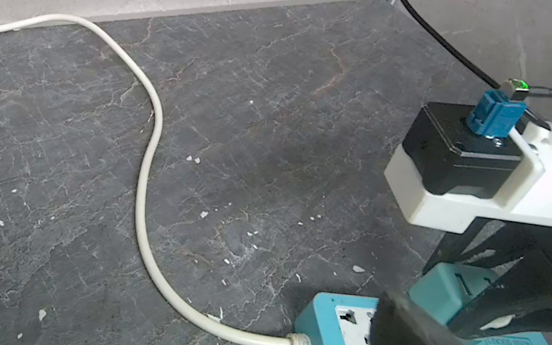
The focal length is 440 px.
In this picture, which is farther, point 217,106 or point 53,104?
point 217,106

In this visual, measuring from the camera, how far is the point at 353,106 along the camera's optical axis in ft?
1.758

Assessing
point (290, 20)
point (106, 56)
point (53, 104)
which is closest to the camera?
point (53, 104)

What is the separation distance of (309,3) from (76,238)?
53.6 centimetres

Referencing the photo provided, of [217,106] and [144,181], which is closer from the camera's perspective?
[144,181]

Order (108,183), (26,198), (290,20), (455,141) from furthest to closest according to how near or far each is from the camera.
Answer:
(290,20) > (108,183) > (26,198) > (455,141)

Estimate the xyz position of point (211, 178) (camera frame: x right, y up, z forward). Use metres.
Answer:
(-0.057, -0.004, 0.393)

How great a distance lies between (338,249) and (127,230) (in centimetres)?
16.8

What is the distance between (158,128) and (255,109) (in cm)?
11.9

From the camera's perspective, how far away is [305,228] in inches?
15.67

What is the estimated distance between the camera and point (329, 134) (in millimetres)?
488

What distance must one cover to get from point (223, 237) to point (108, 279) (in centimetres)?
9.4

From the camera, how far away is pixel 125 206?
34.1cm

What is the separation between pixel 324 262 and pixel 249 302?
7.4 cm

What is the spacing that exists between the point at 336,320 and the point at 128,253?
0.459 feet

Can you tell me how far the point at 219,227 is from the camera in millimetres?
364

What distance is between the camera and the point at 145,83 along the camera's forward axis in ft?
1.408

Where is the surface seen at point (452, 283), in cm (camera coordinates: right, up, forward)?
(9.5, -5.5, 31.2)

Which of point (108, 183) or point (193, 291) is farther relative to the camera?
point (108, 183)

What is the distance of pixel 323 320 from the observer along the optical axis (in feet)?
1.036

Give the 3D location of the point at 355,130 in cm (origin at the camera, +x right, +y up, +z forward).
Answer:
(7.8, 4.5, 50.8)

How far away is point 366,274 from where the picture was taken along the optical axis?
39.3 centimetres

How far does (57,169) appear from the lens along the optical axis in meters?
0.335
